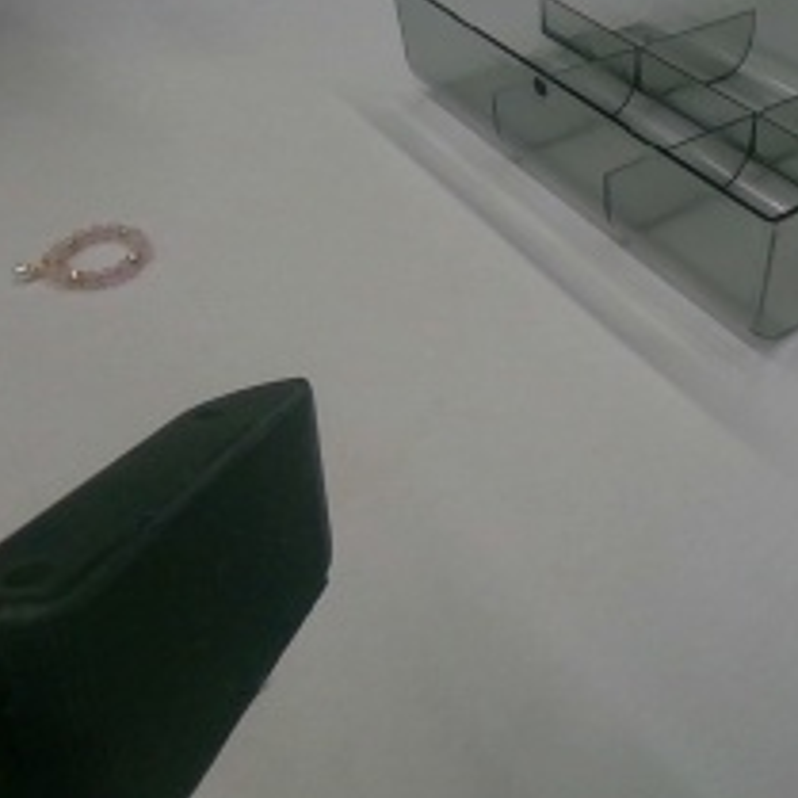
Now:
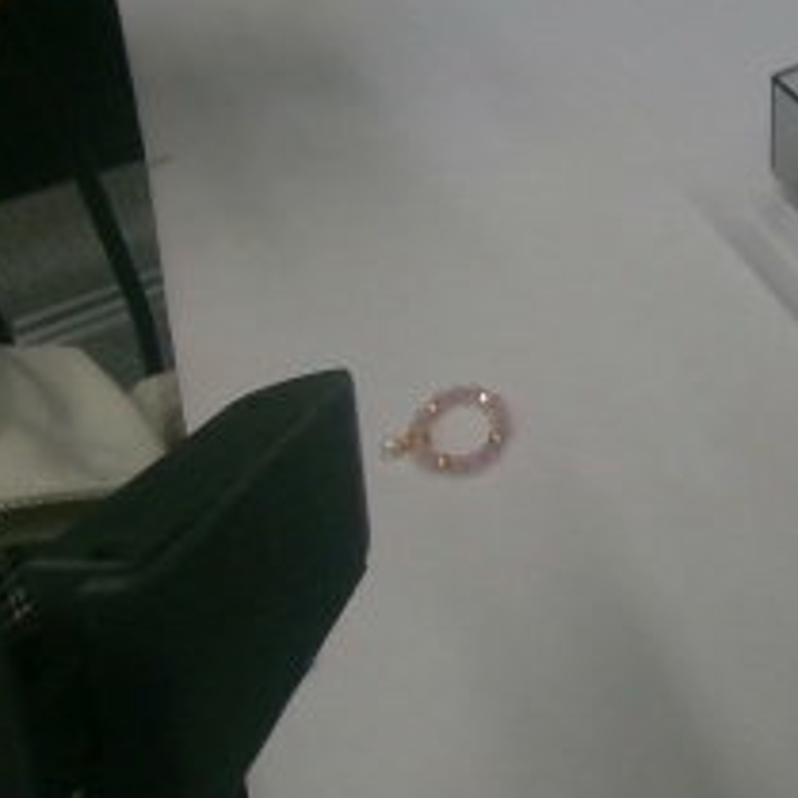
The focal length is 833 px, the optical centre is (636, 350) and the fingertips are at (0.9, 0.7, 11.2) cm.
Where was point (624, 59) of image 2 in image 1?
[292, 6]
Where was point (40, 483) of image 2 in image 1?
out of view
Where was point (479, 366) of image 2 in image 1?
[122, 212]
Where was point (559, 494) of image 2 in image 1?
[192, 293]
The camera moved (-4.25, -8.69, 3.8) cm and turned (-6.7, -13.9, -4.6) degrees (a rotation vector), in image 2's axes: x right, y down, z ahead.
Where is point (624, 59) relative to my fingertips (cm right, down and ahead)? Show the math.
In image 1: (292, 6)
Lens distortion: small
Without the rotation = (292, 6) rotated by (6.7, 13.9, 4.6) degrees = (530, -107)
Disparity in y = -107 − 59 = -166 px
Pixels from centre = -107 − 350 = -457 px
Depth = (focal length × move down − pixels from centre × move ahead) ÷ disparity = (833 × (-8.69) − (-457) × 3.8) ÷ (-166) = (-7238.77 − (-1736.6)) ÷ (-166) = -5502.17 ÷ (-166) = 33.1 cm
Right of the camera = (x − centre x) × depth ÷ focal length = (624 − 636) × 33.1 ÷ 833 = -0.5 cm
Down from the camera = (y − centre y) × depth ÷ focal length = (59 − 350) × 33.1 ÷ 833 = -11.6 cm
From the fingertips = (right, down, depth) − fingertips = (-0.5, -11.6, 33.1) − (0.9, 0.7, 11.2) = (-1.4, -12.3, 21.9) cm
Would the fingertips close on that exact spot? no
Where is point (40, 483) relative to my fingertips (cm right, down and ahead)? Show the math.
In image 1: out of view, so can't triangulate
Depth by eye ≈ 20.8 cm
Right of the camera ≈ -15.1 cm
Down from the camera ≈ 3.3 cm
From the fingertips = (right, down, depth) − fingertips = (-15.1, 3.3, 20.8) − (0.9, 0.7, 11.2) = (-16.0, 2.6, 9.6) cm
Would the fingertips close on that exact spot? no
